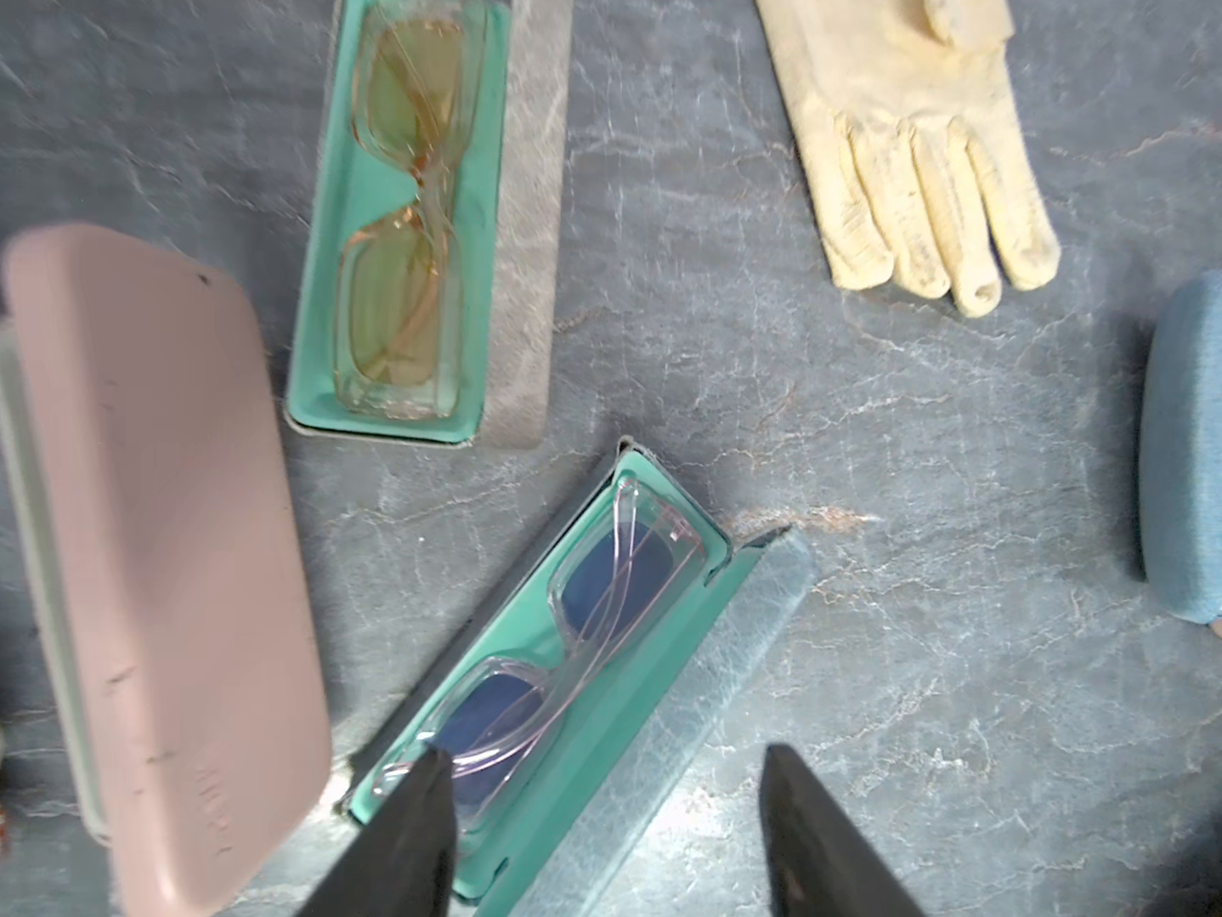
[INFO] foreground pick, the pink case near (138, 329) vs the cream glove: pink case
[INFO] the pink case near (138, 329) end-to-end length (centimeters): 15.9
